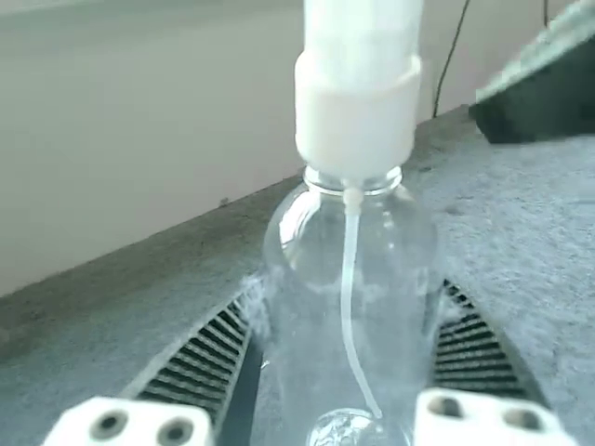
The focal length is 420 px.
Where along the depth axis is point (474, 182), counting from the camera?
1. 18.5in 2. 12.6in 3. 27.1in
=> 1
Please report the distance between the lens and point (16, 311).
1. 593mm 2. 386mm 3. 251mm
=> 2
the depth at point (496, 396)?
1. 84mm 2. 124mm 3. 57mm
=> 1
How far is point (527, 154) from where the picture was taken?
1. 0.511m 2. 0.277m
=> 1
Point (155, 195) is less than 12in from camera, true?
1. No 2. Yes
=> 1
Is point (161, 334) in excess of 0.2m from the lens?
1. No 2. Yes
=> 2
